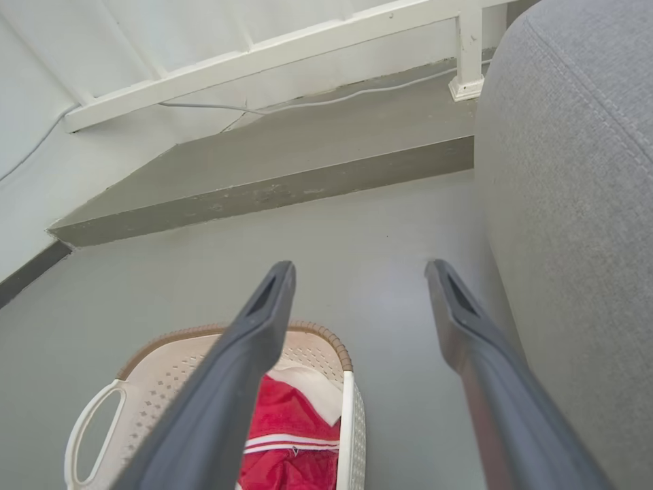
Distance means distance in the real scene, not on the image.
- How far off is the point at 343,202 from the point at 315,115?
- approximately 0.252m
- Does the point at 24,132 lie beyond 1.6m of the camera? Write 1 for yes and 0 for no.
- 0
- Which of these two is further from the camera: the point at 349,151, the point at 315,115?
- the point at 315,115
